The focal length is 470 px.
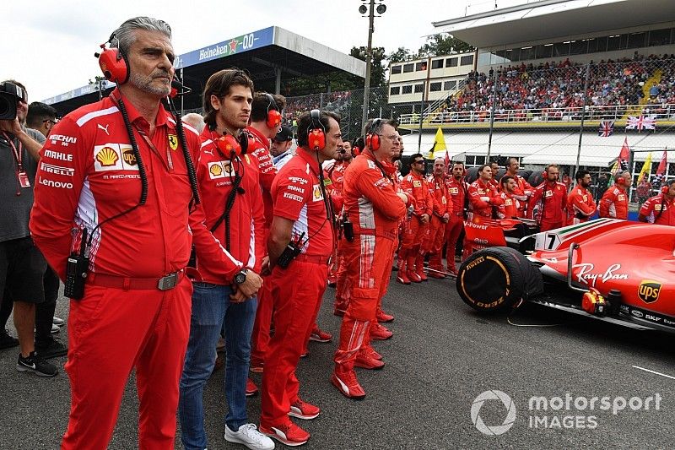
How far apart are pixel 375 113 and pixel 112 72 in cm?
1407

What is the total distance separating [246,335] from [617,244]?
4.05 metres

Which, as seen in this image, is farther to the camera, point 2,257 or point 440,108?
point 440,108

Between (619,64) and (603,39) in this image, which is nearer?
(619,64)

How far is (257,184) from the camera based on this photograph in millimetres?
2451

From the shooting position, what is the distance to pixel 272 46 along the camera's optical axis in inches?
903

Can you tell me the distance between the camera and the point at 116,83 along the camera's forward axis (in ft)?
5.61

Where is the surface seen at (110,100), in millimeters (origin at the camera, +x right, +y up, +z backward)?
(-821, 453, -1693)

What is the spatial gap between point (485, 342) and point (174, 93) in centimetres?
360

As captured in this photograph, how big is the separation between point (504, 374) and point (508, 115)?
18.1 metres

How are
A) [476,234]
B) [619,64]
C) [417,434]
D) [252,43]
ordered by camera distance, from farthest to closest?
[252,43] > [619,64] > [476,234] > [417,434]

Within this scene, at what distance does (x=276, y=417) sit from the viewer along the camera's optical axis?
2650 millimetres

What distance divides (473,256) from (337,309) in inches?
63.6

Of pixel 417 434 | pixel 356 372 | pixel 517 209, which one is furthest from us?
pixel 517 209

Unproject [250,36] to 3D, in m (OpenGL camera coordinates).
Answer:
(-4.38, 9.44, -23.44)

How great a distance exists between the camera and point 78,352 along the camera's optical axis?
1604 millimetres

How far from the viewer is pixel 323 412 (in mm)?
3004

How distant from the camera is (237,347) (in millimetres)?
2434

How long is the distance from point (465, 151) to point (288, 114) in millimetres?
7040

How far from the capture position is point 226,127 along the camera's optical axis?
2.39 metres

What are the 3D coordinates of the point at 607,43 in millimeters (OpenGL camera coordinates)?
(14628, 9843, -25344)

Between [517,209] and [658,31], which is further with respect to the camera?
[658,31]

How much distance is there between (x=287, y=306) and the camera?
2748mm
